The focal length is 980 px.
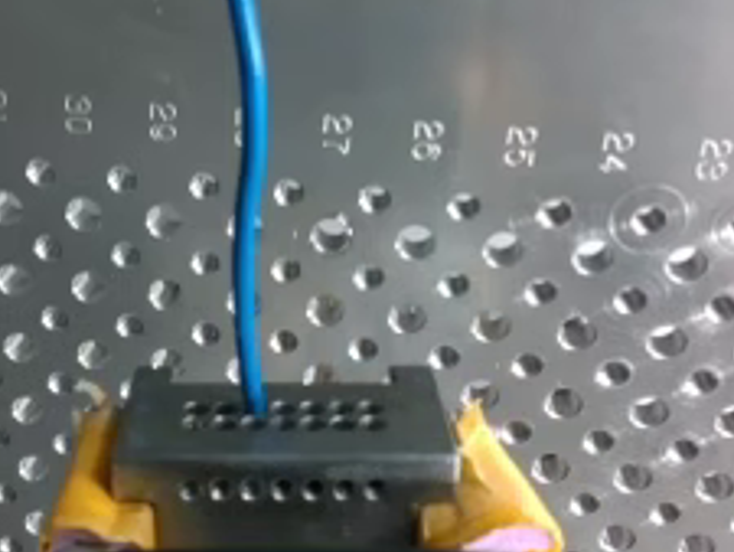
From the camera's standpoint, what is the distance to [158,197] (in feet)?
0.755

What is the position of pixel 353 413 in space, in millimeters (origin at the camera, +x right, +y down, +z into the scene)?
(-2, 17, 123)

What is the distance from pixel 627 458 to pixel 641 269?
0.173 ft

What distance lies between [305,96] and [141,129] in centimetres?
3.9

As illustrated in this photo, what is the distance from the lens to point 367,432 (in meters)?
0.120

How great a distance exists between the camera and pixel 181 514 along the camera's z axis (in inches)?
4.55

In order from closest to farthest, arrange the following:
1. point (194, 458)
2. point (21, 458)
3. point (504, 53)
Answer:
point (194, 458), point (504, 53), point (21, 458)

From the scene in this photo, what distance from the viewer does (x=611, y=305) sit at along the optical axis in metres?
0.236

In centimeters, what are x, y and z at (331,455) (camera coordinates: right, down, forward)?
(-0.4, 2.1, 11.5)

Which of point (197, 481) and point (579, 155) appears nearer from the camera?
point (197, 481)

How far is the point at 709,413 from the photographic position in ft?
0.811

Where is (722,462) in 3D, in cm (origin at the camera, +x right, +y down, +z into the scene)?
(8.7, 4.6, 25.3)

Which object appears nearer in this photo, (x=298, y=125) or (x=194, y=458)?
(x=194, y=458)

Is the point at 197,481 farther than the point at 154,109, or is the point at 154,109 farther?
the point at 154,109

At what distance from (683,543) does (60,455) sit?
16.9 cm

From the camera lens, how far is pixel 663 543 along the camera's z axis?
266 millimetres

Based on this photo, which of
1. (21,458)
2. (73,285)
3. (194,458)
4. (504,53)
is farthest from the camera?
(21,458)

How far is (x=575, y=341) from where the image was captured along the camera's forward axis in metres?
0.242

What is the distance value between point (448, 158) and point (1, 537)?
17.4cm

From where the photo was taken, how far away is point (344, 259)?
0.234 meters

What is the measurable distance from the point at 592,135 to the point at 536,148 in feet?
0.038

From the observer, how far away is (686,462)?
25.4cm
